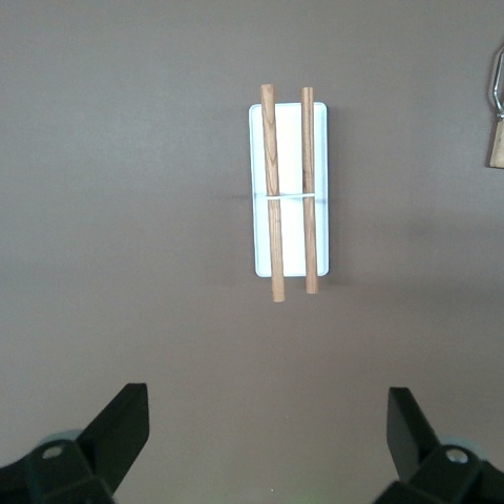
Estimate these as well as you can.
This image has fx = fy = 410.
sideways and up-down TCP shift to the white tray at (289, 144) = 0.1 in right, then 7.1 in up
